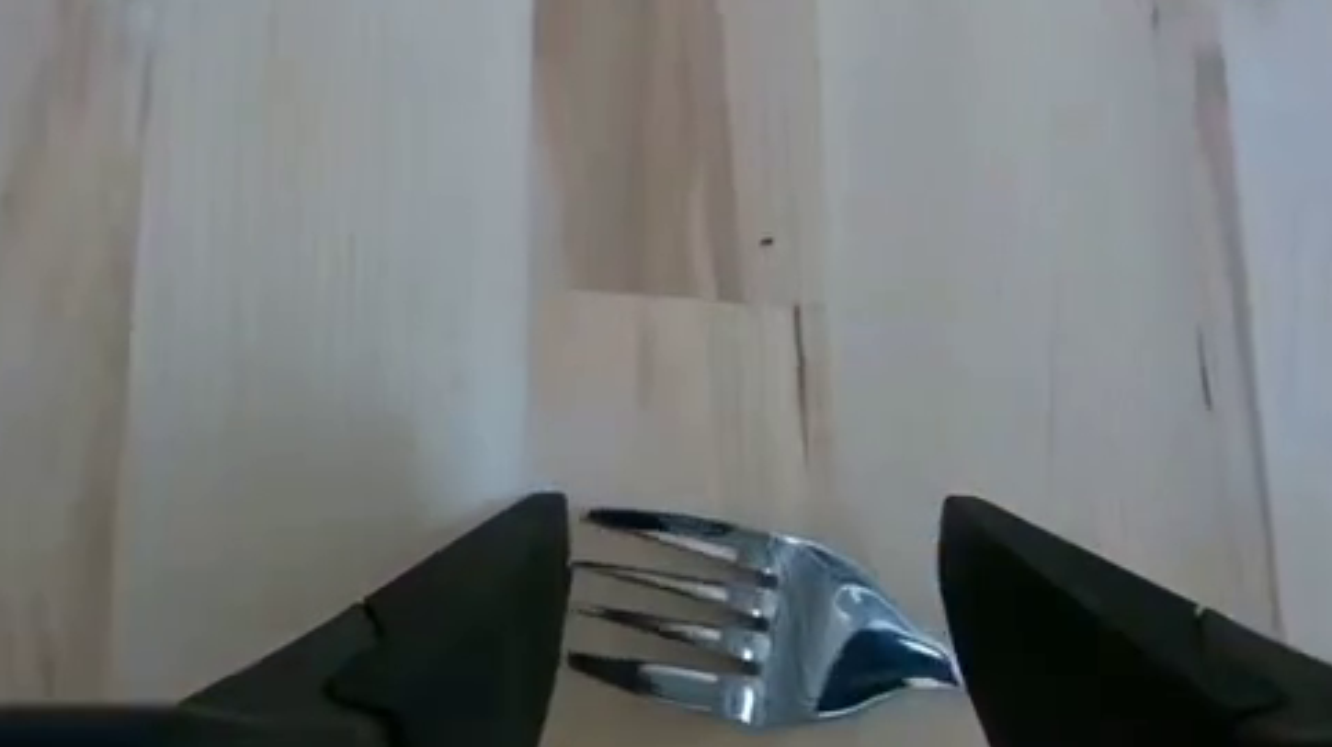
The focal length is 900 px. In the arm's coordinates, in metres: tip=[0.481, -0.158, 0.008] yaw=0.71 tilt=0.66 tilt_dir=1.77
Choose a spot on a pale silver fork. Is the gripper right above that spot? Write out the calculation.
Pale silver fork: pixel (748, 632)
Going straight down, the gripper lands at: (742, 535)
Error right in the picture ≈ 0.001 m
Error up in the picture ≈ -0.011 m
Picture right, in the arm's axes = (cos(yaw), sin(yaw)) = (cos(0.71), sin(0.71)) = (0.758, 0.652)
Picture up, in the arm's axes = (-sin(yaw), cos(yaw)) = (-0.652, 0.758)
Move = error right * picture right + error up * picture up = 0.001 * (0.758, 0.652) + (-0.011) * (-0.652, 0.758) = (0.008, -0.008) m
Target = tip + move = (0.481, -0.158) + (0.008, -0.008) = (0.489, -0.166) m
Distance to move = sqrt(0.008^2 + (-0.008)^2) = 0.011 m
Lined up (within 0.02 m)? 0.011 < 0.02, so yes
